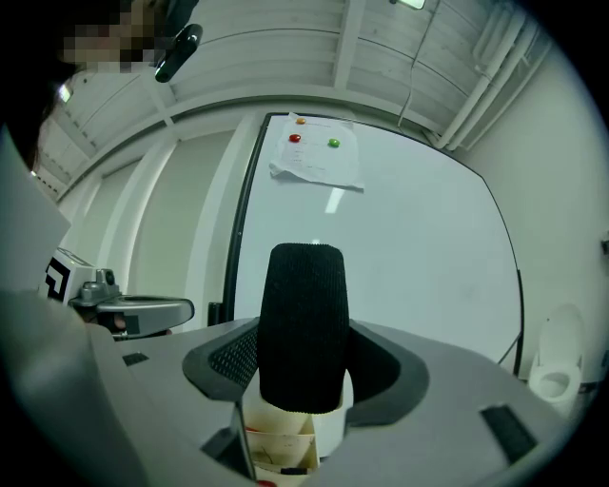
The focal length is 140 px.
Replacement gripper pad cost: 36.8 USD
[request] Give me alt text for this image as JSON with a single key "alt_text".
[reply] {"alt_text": "Wide-angle view of a white room with a large board on the wall and grey gripper parts in the foreground"}
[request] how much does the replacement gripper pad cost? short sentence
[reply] The replacement gripper pad costs 36.8 USD.
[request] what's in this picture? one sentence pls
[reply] A fisheye view over a grey gripper with a dark fuzzy block in the middle, facing a whiteboard on the wall of a white room.
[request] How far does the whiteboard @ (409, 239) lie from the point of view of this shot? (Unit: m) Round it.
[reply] around 0.26 metres
